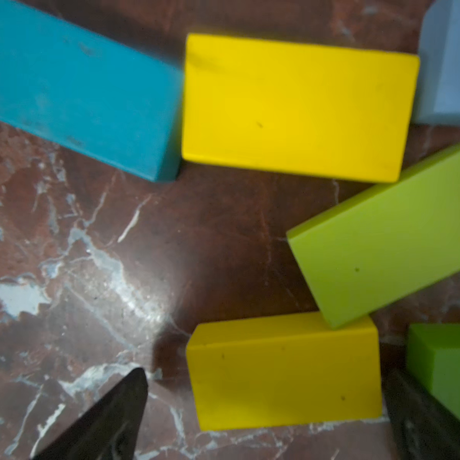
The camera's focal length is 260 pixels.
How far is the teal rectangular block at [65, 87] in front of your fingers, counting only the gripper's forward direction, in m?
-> 0.017 m.
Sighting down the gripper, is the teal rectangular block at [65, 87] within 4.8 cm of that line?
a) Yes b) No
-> b
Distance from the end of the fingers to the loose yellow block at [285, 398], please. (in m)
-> 0.012 m.
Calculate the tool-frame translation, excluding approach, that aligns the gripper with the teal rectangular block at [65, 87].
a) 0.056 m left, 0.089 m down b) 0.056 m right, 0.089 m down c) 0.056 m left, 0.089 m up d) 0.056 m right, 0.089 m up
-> c
